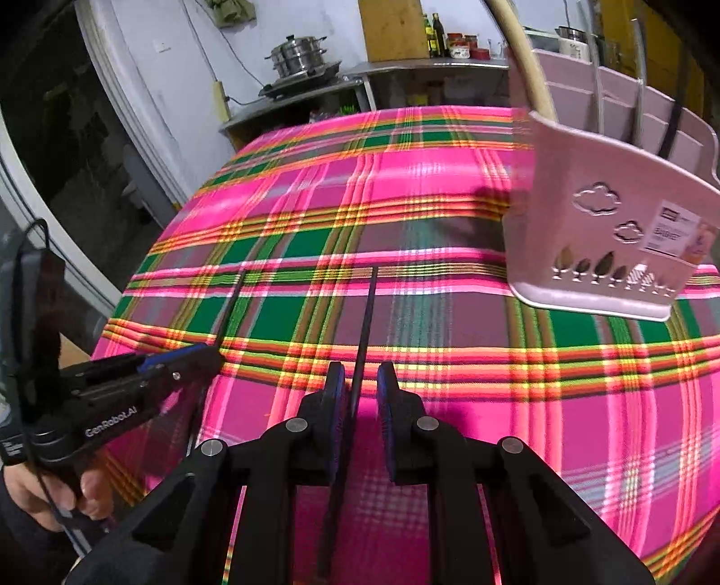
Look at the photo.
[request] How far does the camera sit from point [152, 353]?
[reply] 0.212 m.
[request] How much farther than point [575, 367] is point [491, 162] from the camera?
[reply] 0.129 m.
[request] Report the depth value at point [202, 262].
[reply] 0.269 m.
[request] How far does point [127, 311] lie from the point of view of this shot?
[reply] 0.266 m.
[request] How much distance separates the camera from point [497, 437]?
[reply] 0.113 m.
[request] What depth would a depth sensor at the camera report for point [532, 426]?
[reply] 0.110 m.
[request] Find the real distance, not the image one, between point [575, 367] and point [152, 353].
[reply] 0.338 m.
